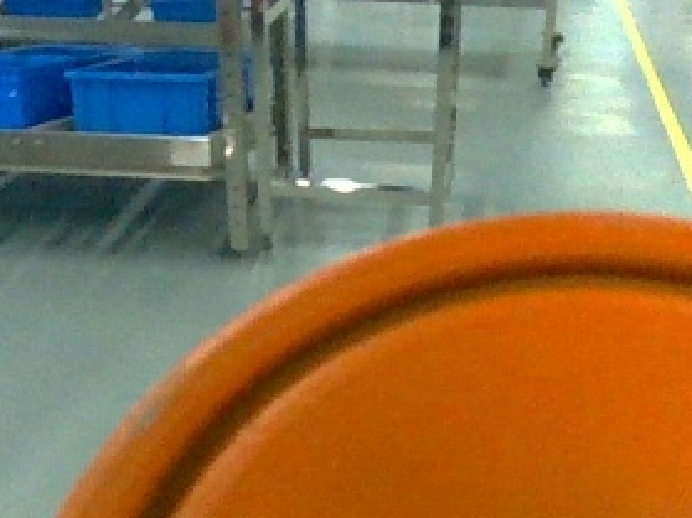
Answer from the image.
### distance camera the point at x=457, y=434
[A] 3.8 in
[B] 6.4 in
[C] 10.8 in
A

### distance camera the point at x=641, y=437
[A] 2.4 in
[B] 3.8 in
B

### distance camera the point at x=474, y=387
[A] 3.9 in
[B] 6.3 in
A

